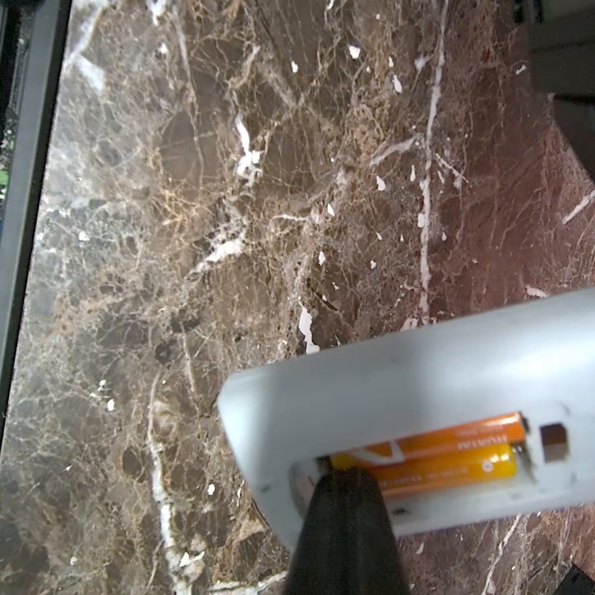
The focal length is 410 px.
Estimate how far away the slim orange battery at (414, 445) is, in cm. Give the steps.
Real span ~ 4.1 cm
Edges: (330, 461), (523, 426)
Span in the image = sqrt((523 - 330)**2 + (461 - 426)**2) = 196 px
Distance from the camera = focal length * real span / span in the image = 410 * 4.1 / 196 = 8.6 cm
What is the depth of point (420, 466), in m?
0.090
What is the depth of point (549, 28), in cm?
8.3
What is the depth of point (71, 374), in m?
0.195
